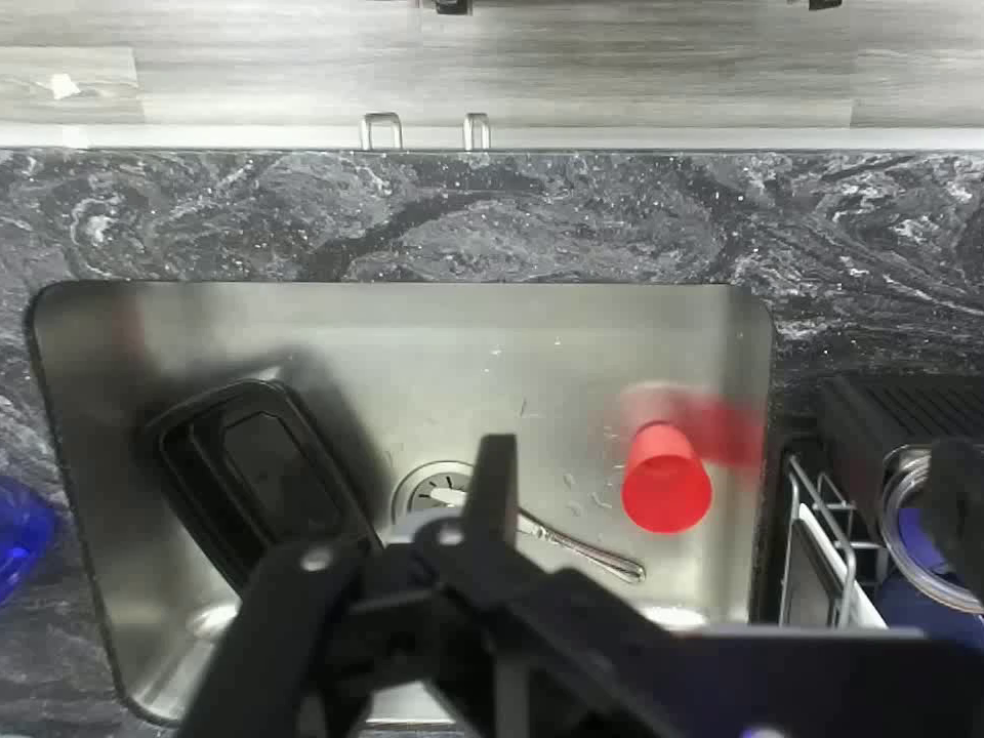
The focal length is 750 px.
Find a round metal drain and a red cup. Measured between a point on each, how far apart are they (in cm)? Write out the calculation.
Round metal drain: at (444, 475), depth ≈ 73.4 cm
Red cup: at (666, 483), depth ≈ 62.8 cm
Gap across the image ≈ 20.6 cm
Depth gap = 73.4 - 62.8 = 10.6 cm
Total distance = sqrt(gap across the image^2 + depth gap^2) = sqrt(20.6^2 + 10.6^2) = 23.2 cm
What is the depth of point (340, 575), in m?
0.104
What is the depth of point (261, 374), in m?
0.696
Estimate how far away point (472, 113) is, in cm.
57.6
